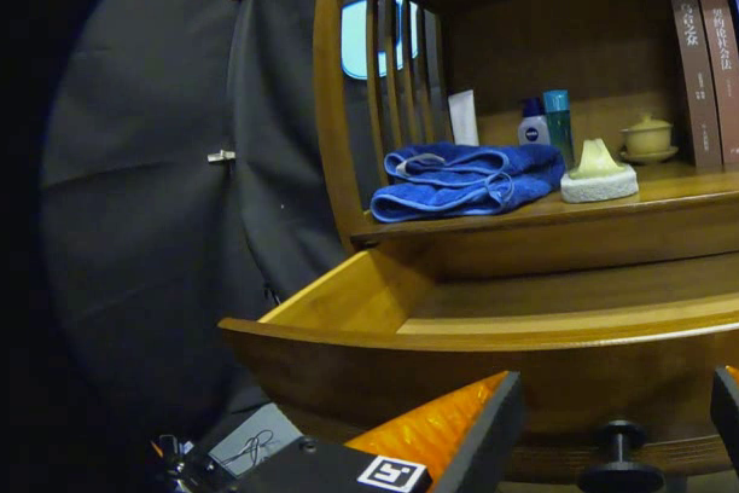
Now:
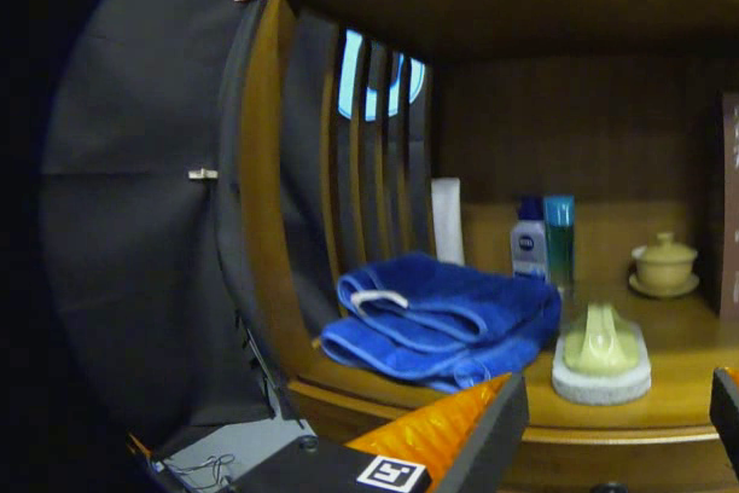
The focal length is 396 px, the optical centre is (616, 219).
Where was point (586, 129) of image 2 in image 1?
[571, 46]
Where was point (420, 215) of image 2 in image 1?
[443, 130]
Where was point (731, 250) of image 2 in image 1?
[695, 107]
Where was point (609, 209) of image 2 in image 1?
[597, 103]
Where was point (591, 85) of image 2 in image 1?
[570, 12]
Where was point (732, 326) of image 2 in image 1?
[706, 169]
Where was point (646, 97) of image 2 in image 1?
[617, 16]
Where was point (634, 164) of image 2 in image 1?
[614, 69]
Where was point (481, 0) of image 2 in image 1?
out of view
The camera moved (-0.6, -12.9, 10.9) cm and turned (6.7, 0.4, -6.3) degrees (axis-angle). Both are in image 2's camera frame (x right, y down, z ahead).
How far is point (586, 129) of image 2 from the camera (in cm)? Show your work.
Match in image 1: (571, 46)
Lens distortion: too large to triangulate
Depth by eye ≈ 54.6 cm
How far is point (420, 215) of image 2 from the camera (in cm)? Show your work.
Match in image 1: (443, 130)
Lens distortion: too large to triangulate
Depth by eye ≈ 49.2 cm
